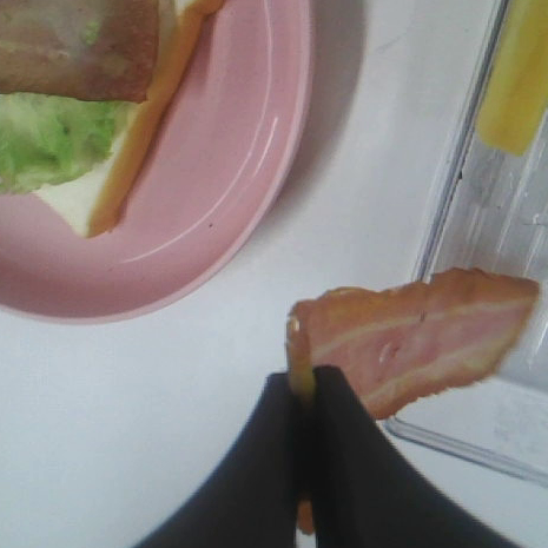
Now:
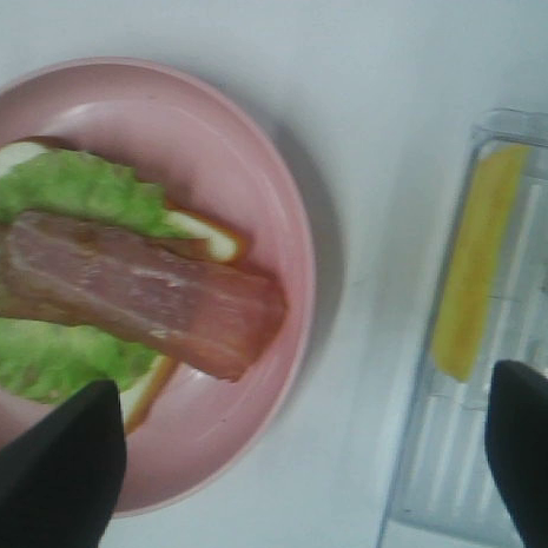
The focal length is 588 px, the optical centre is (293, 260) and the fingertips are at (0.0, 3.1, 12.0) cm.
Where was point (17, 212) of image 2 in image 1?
out of view
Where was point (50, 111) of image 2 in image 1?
out of view
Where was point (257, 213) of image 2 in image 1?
out of view
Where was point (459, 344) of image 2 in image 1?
[517, 93]
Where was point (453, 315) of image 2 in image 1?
[513, 47]
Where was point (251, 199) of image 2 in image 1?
out of view
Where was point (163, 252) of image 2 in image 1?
out of view
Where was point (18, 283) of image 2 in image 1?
out of view
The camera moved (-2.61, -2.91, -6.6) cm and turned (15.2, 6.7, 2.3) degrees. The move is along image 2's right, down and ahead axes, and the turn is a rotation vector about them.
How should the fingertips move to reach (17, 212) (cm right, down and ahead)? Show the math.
Same point in image 1: out of view, so can't triangulate
Estimated depth ~ 27.5 cm
Right of the camera = (x - centre x) * depth / focal length = (17 - 293) * 27.5 / 588 = -12.9 cm
Down from the camera = (y - centre y) * depth / focal length = (212 - 260) * 27.5 / 588 = -2.2 cm
From the fingertips = (right, down, depth) - fingertips = (-12.9, -2.2, 27.5) - (0.0, 3.1, 12.0) = (-12.9, -5.3, 15.5) cm
Would closing now pinch that exact spot? no
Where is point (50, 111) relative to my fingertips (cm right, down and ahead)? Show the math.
Same point in image 1: out of view, so can't triangulate
Estimated depth ~ 28.8 cm
Right of the camera = (x - centre x) * depth / focal length = (50 - 293) * 28.8 / 588 = -11.9 cm
Down from the camera = (y - centre y) * depth / focal length = (111 - 260) * 28.8 / 588 = -7.3 cm
From the fingertips = (right, down, depth) - fingertips = (-11.9, -7.3, 28.8) - (0.0, 3.1, 12.0) = (-11.9, -10.4, 16.8) cm
Would closing now pinch that exact spot? no
